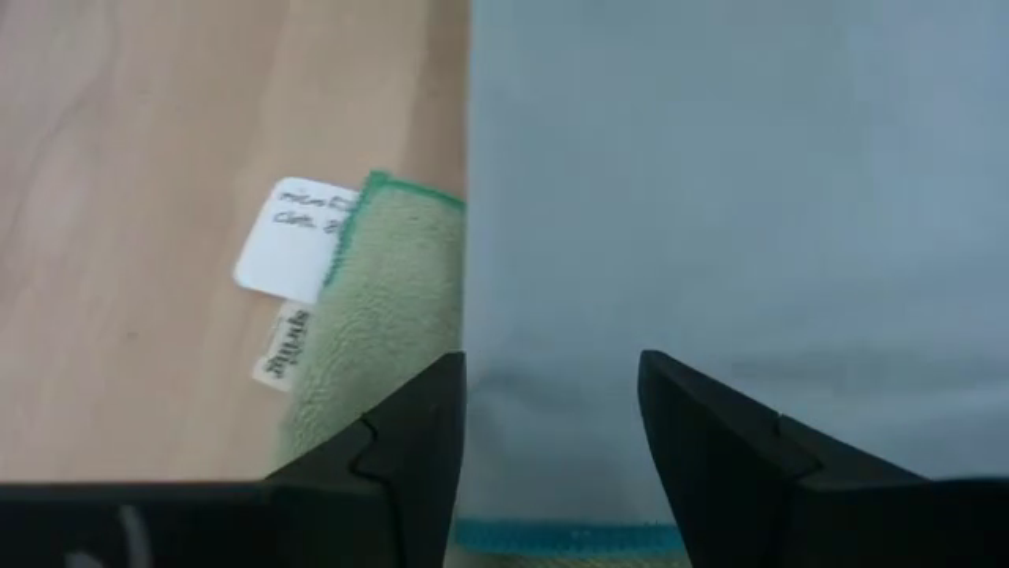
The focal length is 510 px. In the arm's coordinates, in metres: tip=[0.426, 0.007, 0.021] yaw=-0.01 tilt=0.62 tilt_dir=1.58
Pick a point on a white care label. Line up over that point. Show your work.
White care label: pixel (292, 242)
Where the gripper would land: (550, 385)
Error right in the picture ≈ -0.071 m
Error up in the picture ≈ 0.040 m
Picture right, in the arm's axes = (cos(yaw), sin(yaw)) = (cos(-0.01), sin(-0.01)) = (1.000, -0.010)
Picture up, in the arm's axes = (-sin(yaw), cos(yaw)) = (0.010, 1.000)
Move = error right * picture right + error up * picture up = -0.071 * (1.000, -0.010) + 0.040 * (0.010, 1.000) = (-0.071, 0.041) m
New position = tip + move = (0.426, 0.007) + (-0.071, 0.041) = (0.355, 0.048) m
Length of the move = sqrt((-0.071)^2 + 0.041^2) = 0.082 m
Lined up already (within 0.02 m)? 0.082 >= 0.02, so no
